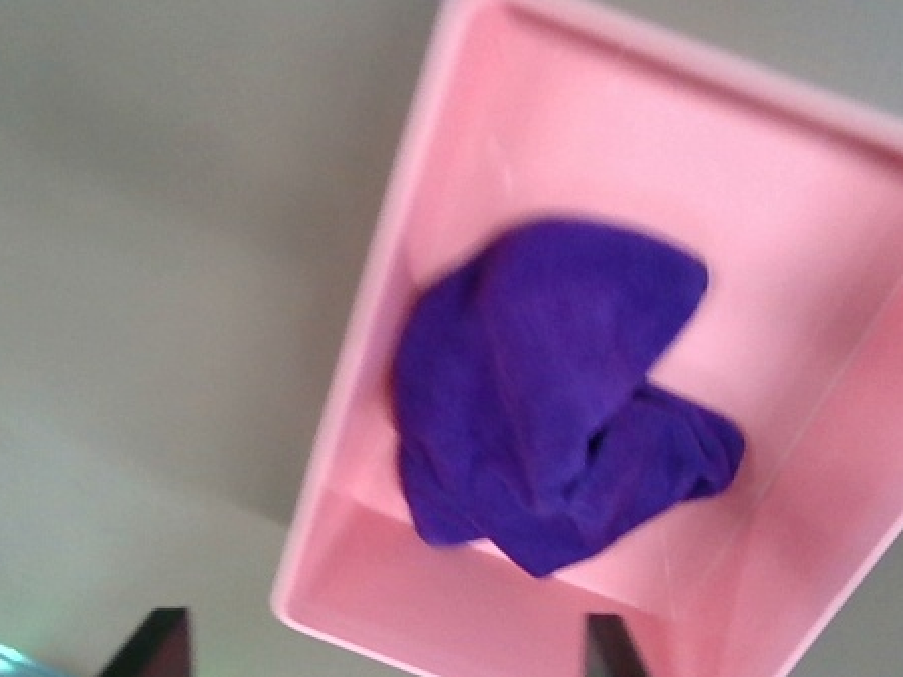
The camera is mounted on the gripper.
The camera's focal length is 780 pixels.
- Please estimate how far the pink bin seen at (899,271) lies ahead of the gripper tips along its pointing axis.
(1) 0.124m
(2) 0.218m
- 2
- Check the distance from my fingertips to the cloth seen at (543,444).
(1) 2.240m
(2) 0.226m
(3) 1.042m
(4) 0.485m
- 2
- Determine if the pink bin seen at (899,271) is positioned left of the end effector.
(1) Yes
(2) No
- 2
